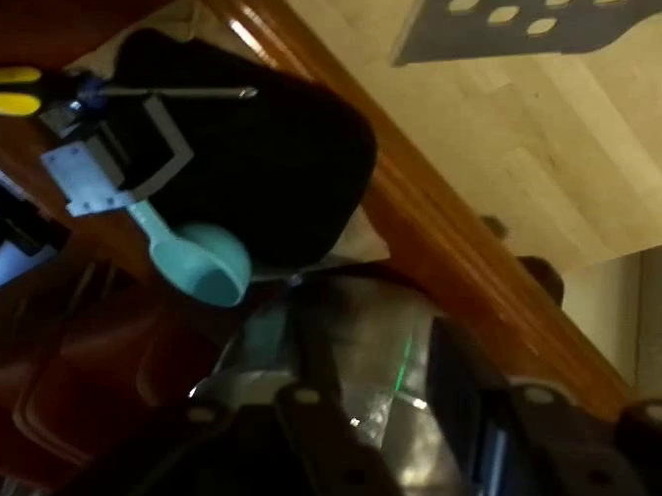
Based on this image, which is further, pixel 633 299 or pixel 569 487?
pixel 633 299

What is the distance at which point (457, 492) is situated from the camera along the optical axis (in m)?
0.485

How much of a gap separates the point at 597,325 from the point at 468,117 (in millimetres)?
518

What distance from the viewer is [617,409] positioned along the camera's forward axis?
0.583 meters

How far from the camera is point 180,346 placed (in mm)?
1795

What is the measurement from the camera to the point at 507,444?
0.124 metres

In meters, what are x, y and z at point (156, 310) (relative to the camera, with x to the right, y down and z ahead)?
(-0.466, 0.166, 1.880)

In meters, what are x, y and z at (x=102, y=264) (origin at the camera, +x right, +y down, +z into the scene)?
(-0.831, 0.058, 2.558)

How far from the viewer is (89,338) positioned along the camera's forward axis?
209.5 centimetres

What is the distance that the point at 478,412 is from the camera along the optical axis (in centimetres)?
13.9

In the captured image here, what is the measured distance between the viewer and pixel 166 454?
0.105 metres

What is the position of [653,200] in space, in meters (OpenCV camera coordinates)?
(0.251, -0.036, 0.609)

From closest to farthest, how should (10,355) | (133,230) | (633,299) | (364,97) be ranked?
(364,97), (133,230), (633,299), (10,355)

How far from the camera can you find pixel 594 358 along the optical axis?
565mm

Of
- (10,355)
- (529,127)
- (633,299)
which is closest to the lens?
(529,127)

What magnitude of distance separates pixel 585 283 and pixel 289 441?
0.949 meters

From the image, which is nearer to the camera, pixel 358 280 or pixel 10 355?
pixel 358 280

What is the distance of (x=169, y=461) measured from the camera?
0.103 metres

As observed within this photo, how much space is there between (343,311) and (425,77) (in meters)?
0.218

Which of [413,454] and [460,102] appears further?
[460,102]

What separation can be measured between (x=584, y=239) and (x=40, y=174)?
45.6cm

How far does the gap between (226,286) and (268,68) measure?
156mm

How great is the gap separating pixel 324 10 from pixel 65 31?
8.20 inches
